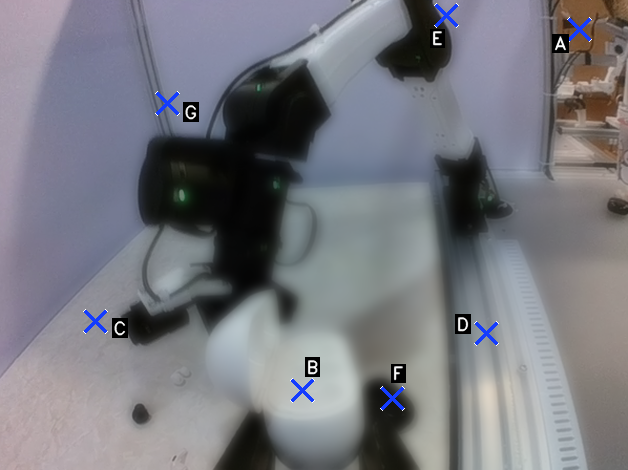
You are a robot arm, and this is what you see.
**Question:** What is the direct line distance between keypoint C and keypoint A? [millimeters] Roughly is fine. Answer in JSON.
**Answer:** {"estimate_mm": 3441}

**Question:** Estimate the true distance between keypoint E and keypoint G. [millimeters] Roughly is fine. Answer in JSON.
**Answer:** {"estimate_mm": 783}

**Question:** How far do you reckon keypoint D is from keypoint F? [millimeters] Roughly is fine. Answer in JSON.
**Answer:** {"estimate_mm": 160}

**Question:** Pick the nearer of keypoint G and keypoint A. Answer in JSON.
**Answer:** {"estimate": "keypoint G"}

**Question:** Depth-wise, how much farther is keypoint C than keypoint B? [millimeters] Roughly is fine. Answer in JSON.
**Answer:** {"estimate_mm": 469}

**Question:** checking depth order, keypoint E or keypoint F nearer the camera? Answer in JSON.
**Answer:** {"estimate": "keypoint F"}

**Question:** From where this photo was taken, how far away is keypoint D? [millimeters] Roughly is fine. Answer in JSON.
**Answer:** {"estimate_mm": 401}

